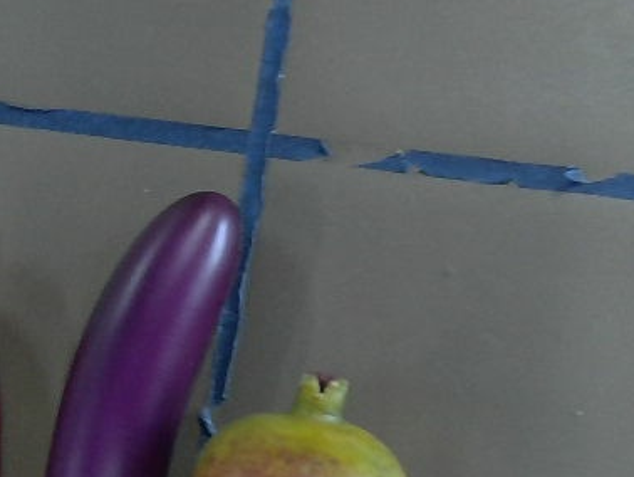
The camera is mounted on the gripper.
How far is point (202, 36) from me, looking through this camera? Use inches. Roughly 12.9in
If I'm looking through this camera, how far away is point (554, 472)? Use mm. Roughly 279mm
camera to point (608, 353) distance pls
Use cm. Roughly 28.6cm
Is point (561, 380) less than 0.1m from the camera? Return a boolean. False
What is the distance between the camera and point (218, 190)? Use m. Roughly 0.314m
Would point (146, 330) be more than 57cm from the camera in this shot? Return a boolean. False
